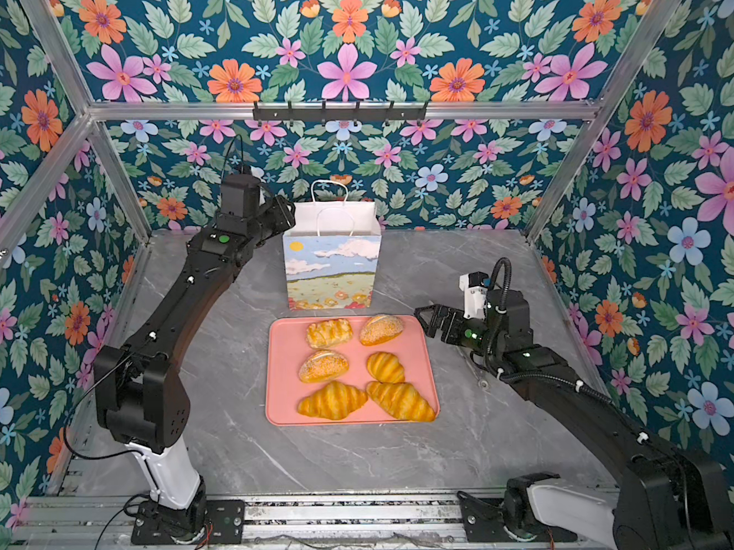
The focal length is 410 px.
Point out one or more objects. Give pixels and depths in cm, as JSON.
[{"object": "braided bread loaf", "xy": [321, 334], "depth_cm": 96.3}]
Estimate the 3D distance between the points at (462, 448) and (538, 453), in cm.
15.5
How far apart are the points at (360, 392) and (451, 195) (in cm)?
63.0
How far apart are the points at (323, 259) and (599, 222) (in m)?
0.68
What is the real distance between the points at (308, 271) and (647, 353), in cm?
74.2
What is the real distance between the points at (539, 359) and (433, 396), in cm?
32.9
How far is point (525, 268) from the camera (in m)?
1.15
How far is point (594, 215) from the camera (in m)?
1.00
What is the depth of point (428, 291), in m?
1.10
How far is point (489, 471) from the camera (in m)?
0.82
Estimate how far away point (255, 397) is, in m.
0.92
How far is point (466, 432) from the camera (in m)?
0.86
